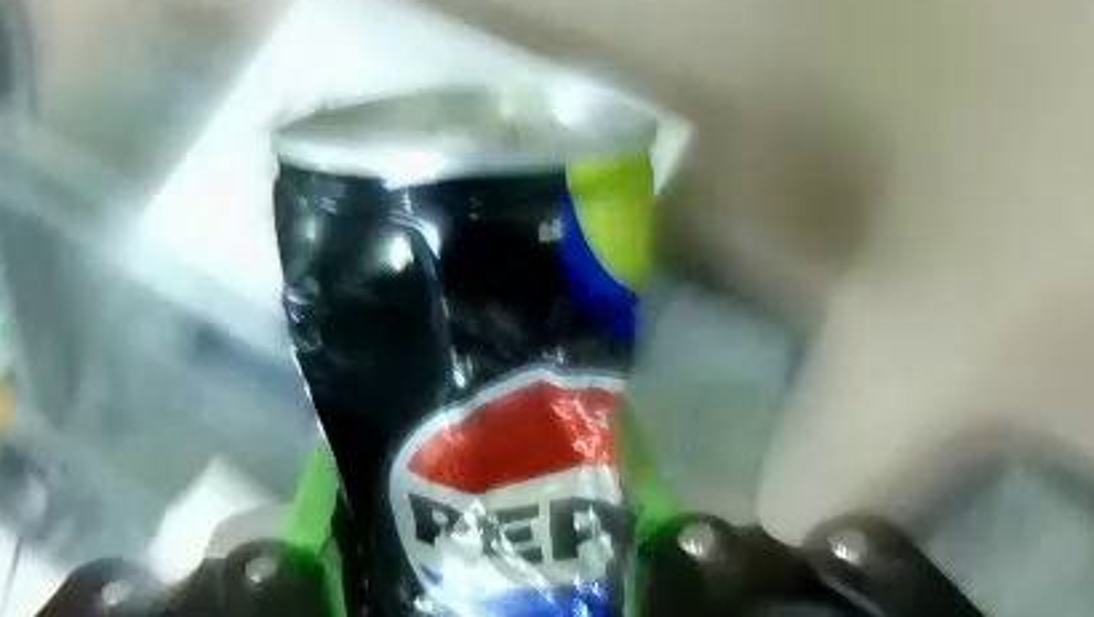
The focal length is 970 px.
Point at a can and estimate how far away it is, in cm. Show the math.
Position in the image: (462, 228)
Opposite edges: (321, 426), (620, 426)
Span in pixels = 620 - 321 = 299 px
Actual span ≈ 3.7 cm
Distance = focal length · actual span / span in pixels = 970 · 3.7 / 299 = 12.0 cm
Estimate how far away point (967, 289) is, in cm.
26.0
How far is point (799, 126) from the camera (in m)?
0.260
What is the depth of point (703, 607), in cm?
9.5
